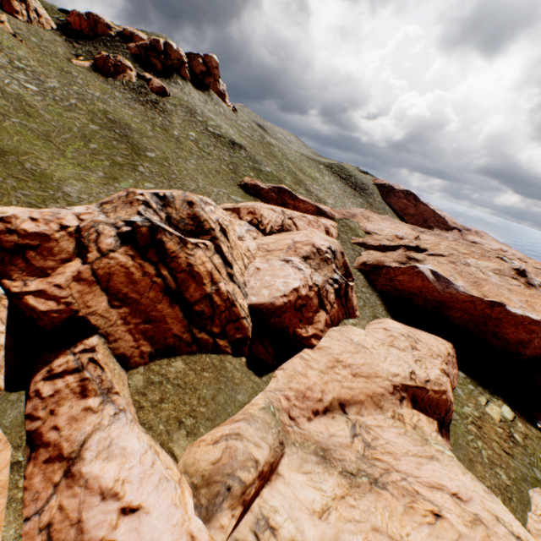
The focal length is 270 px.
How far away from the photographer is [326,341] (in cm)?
2292

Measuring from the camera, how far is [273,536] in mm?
11672

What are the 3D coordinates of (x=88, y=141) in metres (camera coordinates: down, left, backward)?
(-14.49, 20.48, -30.41)

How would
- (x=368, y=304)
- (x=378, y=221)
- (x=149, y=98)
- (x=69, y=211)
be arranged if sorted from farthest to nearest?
(x=378, y=221)
(x=149, y=98)
(x=368, y=304)
(x=69, y=211)

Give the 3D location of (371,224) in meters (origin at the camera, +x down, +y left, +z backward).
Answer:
(-9.28, -20.34, -54.47)

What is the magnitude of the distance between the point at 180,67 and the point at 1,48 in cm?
2982

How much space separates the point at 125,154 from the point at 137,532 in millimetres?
34442

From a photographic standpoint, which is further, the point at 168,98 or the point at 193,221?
the point at 168,98

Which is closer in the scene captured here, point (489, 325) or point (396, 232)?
point (489, 325)

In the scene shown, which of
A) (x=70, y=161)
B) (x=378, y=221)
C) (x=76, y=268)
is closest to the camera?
(x=76, y=268)

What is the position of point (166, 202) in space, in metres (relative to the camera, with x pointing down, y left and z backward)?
(-5.04, 7.67, -20.03)

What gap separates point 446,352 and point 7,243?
124 feet

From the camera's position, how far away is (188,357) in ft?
58.1

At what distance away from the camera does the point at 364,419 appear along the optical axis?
19.0 meters

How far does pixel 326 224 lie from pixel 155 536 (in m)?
38.8

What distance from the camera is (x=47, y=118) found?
29500 millimetres

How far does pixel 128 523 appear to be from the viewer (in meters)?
10.2

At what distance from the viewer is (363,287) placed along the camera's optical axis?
3684cm

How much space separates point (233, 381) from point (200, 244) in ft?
31.8

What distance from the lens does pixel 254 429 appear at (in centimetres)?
1467

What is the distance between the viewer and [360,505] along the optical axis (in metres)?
13.6

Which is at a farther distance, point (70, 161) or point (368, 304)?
point (368, 304)

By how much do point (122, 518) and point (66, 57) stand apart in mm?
60274
